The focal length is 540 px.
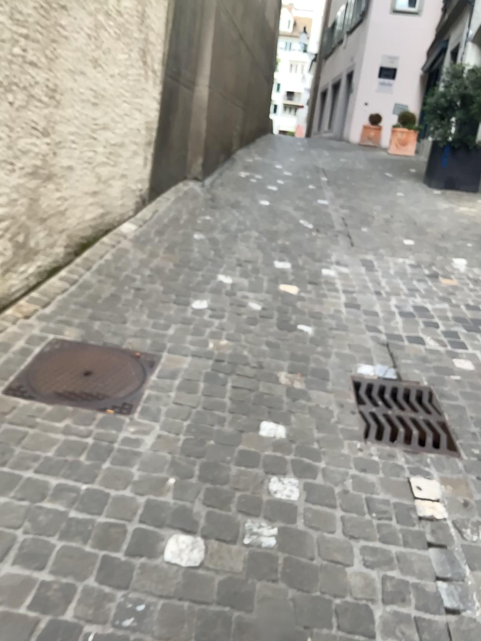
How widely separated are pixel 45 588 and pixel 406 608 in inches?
36.5

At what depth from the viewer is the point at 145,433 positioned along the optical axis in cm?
193

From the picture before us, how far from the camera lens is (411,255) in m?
4.41

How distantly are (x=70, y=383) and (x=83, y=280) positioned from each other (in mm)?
1056

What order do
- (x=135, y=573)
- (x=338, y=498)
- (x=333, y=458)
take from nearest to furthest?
1. (x=135, y=573)
2. (x=338, y=498)
3. (x=333, y=458)

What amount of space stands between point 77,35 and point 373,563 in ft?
9.43

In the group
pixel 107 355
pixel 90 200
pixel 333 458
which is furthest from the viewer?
pixel 90 200

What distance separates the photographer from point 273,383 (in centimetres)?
237

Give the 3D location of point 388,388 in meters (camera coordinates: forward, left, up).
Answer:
(2.51, -0.69, -0.35)

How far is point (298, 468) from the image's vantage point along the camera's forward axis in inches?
73.5

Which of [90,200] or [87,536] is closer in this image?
[87,536]

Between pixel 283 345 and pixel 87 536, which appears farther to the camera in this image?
pixel 283 345

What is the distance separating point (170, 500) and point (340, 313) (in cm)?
183

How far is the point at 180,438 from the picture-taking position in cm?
193

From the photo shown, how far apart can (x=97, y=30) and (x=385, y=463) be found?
2.84m

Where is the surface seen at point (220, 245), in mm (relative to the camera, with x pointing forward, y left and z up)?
(3980, 141, 502)

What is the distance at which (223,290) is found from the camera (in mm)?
3252

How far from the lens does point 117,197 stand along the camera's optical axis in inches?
152

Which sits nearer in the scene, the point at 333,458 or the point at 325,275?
the point at 333,458

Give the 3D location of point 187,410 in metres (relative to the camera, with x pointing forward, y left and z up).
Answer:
(2.10, 0.20, -0.38)

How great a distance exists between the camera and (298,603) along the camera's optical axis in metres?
1.39

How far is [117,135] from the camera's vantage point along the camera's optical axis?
146 inches

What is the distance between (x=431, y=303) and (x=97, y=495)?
2.54 m
